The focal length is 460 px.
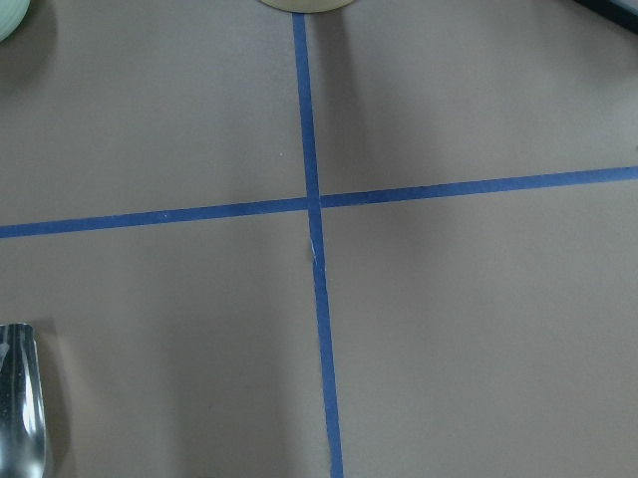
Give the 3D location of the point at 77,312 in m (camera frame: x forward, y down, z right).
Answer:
(0.365, 0.059, -0.193)

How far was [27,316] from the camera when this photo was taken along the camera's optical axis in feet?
1.204

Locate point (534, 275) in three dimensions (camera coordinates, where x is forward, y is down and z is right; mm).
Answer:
(355, 29, 165)

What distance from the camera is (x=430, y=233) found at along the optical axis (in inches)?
14.18

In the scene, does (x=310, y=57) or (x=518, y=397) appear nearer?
(x=518, y=397)

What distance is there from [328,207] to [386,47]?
13.9 cm

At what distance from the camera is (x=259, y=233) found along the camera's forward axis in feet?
1.197

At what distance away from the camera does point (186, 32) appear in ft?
1.247

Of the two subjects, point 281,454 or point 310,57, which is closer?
point 281,454

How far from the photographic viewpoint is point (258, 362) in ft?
1.171

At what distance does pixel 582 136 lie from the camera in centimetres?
36.2

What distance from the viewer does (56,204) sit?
0.372 m

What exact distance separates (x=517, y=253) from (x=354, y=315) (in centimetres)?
13.5

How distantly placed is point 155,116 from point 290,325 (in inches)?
7.94

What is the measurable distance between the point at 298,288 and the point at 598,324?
0.758 feet

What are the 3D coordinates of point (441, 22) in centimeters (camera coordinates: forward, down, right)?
(37.3, -17.5, 9.8)

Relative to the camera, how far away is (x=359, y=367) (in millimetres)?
354

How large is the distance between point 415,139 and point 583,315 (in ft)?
0.613

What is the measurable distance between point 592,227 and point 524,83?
4.94 inches

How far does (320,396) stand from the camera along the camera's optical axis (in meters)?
0.353
